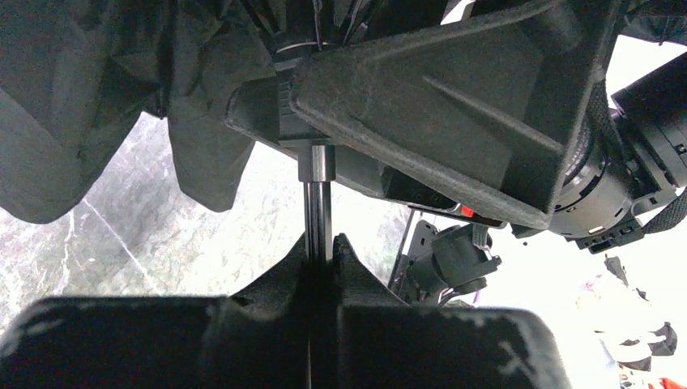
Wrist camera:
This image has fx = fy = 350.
Q: Please compare the thin shaft located at 317,198 and the surface at 594,224 and say which is nearer to the camera.
A: the thin shaft located at 317,198
Q: Depth reading at the surface at 125,284?
A: approx. 39.1 centimetres
Q: Depth-wise, the surface at 545,316 or the surface at 276,129: which comes first?
A: the surface at 276,129
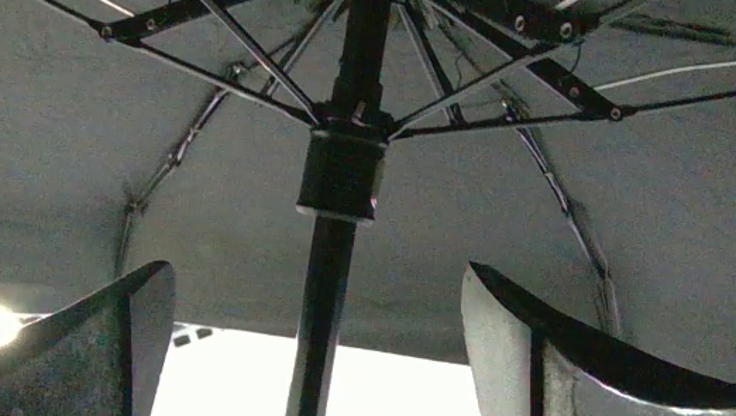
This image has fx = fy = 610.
Q: Please compare the shaft located at 324,334 and the surface at 537,305 and say which is nearer to the camera.
A: the surface at 537,305
Q: Depth reading at the runner located at 343,172?
A: approx. 15.8 centimetres
Q: Depth-wise, the surface at 107,398 or the surface at 71,130: which comes first?
A: the surface at 107,398
